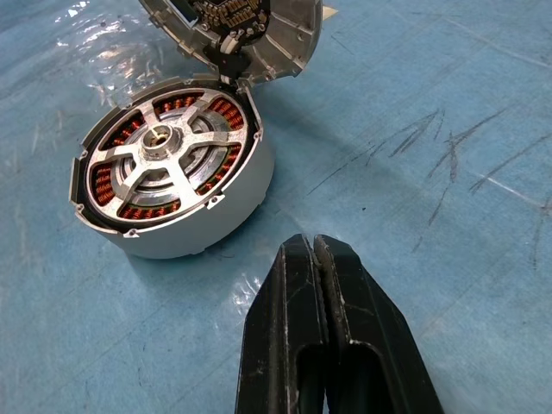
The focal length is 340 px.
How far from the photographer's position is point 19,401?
13.8 cm

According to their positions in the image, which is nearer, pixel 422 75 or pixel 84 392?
pixel 84 392

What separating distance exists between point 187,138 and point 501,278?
135 mm

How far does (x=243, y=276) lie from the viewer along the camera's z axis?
0.475ft

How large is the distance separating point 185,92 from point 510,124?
155mm

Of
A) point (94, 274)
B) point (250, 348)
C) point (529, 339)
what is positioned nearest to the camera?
point (250, 348)

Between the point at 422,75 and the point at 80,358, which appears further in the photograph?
the point at 422,75

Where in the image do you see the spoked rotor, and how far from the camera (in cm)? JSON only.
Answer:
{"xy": [164, 164], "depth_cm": 14.5}

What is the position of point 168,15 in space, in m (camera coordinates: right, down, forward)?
(-0.049, -0.090, 0.157)

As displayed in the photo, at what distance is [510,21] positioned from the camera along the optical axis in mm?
189

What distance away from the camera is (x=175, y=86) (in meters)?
0.17

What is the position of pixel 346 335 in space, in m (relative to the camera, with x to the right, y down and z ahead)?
(0.013, 0.023, 0.061)

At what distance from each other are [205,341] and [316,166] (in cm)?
9.4

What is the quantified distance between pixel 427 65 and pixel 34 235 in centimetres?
23.8

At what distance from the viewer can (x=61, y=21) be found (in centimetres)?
35.2

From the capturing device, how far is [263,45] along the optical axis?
142mm

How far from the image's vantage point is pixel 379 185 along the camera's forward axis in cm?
15.1

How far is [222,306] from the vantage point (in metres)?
0.14
